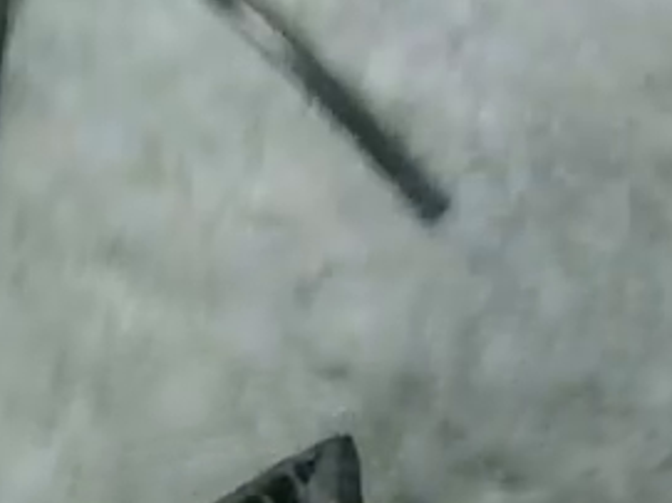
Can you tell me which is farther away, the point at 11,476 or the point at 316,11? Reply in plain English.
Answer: The point at 316,11 is further.
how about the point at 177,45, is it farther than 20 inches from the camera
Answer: no
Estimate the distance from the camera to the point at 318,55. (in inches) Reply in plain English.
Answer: The camera is 7.5 inches from the point at 318,55.
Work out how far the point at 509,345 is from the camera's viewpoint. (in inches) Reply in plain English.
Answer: Around 6.9 inches.
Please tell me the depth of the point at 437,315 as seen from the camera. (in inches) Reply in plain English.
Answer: 6.9 inches from the camera.
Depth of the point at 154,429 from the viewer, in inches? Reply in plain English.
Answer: That's 6.5 inches.
